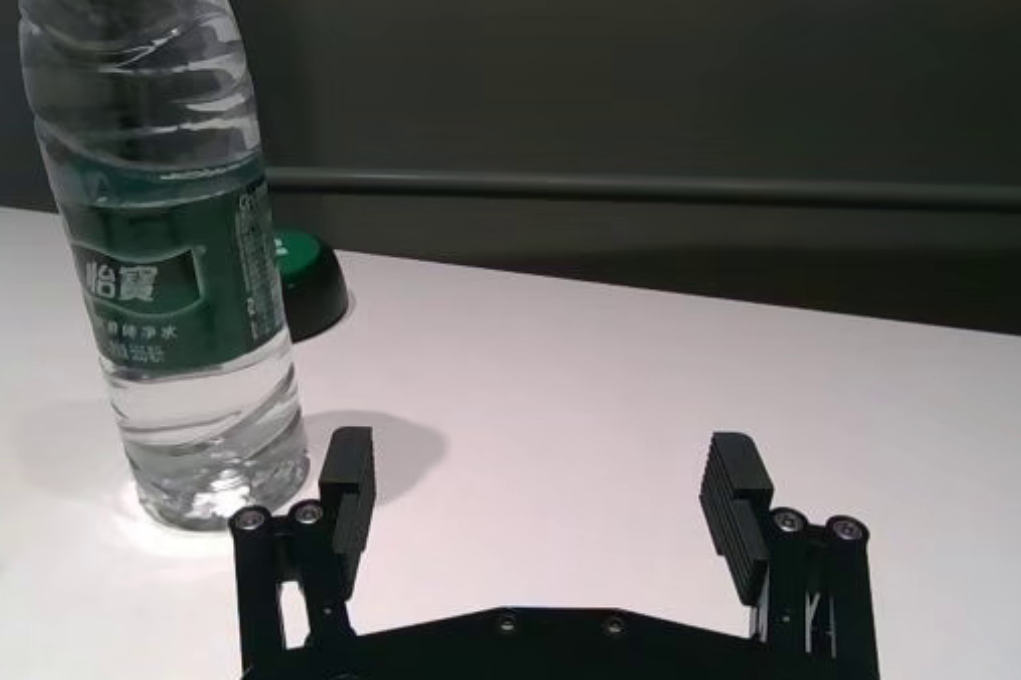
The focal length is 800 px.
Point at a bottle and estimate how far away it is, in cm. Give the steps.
Location: (135, 75)
Endpoints: (61, 213), (262, 163)
Size in the image = sqrt((262 - 61)^2 + (213 - 163)^2) = 207 px
Actual size: about 5.6 cm
Distance from the camera = focal length * actual size / size in the image = 800 * 5.6 / 207 = 21.6 cm
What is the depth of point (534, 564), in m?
0.265
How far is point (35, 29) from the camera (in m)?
0.190
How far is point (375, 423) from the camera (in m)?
0.334
